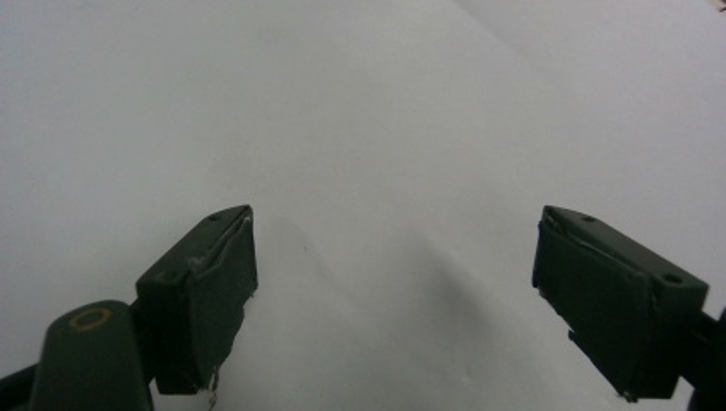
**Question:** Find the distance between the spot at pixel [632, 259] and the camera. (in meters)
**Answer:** about 0.068 m

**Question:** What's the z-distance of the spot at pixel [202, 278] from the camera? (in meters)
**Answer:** about 0.066 m

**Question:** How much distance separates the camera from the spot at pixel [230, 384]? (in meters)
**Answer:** about 0.097 m

